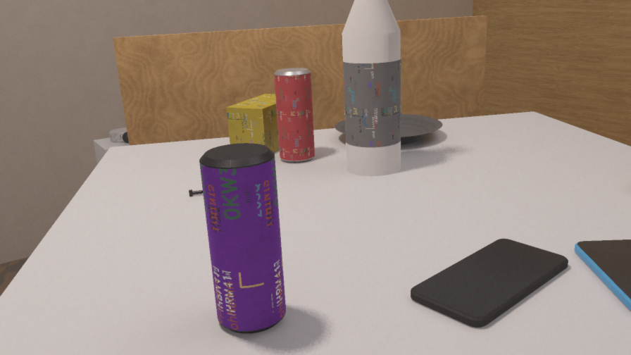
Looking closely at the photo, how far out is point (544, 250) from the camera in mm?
513

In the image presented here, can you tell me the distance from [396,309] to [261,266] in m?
0.116

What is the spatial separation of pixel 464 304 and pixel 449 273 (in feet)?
0.165

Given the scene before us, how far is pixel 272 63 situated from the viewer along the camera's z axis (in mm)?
1242

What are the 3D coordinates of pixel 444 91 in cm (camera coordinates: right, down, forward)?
(29.9, -19.8, 132.3)

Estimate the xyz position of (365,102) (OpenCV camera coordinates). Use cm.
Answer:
(6.4, -9.7, 74.0)

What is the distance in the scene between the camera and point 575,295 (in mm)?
453

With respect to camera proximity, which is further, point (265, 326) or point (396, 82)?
point (396, 82)

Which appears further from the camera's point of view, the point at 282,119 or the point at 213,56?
the point at 213,56

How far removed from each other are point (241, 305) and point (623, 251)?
0.338 m

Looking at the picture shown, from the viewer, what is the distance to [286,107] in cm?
81.8

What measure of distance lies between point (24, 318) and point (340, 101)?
36.43 inches

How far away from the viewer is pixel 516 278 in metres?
0.466

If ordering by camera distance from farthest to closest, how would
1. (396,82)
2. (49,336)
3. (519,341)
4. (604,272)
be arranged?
(396,82)
(604,272)
(49,336)
(519,341)

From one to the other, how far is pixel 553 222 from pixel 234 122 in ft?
1.624

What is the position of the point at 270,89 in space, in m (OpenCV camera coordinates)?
(-0.100, -0.193, 1.258)

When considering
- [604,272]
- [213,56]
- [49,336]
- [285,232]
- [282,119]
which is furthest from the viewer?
[213,56]

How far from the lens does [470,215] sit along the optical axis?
62.2 centimetres

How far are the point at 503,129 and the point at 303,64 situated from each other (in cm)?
47.2

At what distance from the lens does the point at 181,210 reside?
0.678 metres

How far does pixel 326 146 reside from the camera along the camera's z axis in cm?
93.2

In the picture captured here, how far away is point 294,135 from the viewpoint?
2.719 ft
